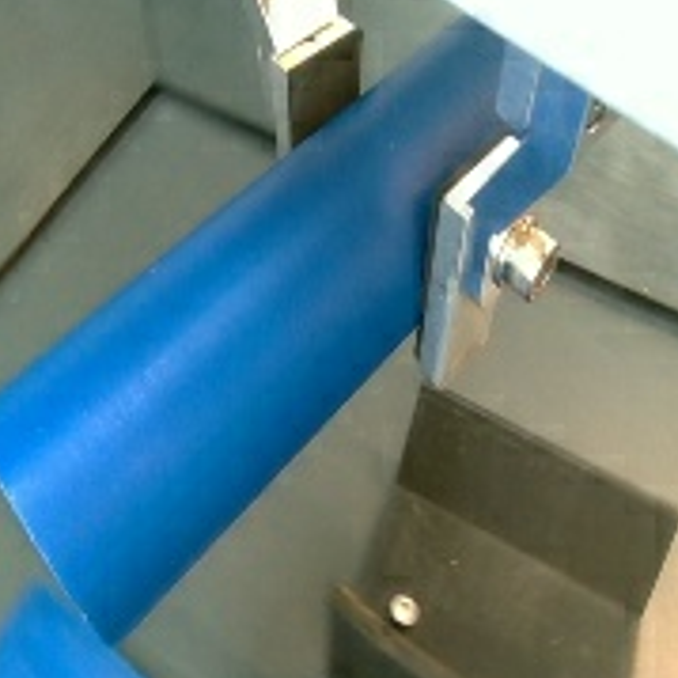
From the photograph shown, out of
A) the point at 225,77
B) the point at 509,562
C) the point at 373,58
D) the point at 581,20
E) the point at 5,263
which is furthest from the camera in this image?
the point at 225,77

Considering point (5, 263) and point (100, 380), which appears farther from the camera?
point (5, 263)

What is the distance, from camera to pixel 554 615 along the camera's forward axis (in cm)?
25.5

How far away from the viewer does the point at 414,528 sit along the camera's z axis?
0.899ft

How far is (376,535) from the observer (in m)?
0.28

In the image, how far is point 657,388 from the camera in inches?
12.75

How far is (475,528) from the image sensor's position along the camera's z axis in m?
0.27

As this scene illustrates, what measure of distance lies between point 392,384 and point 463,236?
20.8cm

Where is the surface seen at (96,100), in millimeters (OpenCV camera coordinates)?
(-159, -117, 396)

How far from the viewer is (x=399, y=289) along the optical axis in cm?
13.2

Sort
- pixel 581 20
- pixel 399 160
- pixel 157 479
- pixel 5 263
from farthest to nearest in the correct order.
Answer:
pixel 5 263
pixel 399 160
pixel 157 479
pixel 581 20

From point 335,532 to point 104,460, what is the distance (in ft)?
0.63

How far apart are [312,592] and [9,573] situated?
139 millimetres

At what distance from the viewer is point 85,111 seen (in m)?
0.39

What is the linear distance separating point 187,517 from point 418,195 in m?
0.07

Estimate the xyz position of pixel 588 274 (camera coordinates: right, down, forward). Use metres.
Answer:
(0.150, -0.029, 0.358)

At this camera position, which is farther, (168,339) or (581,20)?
(168,339)

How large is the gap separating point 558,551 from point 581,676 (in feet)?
0.13

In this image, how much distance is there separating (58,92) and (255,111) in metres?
0.12

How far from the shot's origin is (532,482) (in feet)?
0.87

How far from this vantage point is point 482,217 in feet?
0.39

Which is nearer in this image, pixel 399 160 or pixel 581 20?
pixel 581 20

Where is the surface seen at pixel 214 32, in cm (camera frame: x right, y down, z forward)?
(-8.5, -15.6, 41.5)
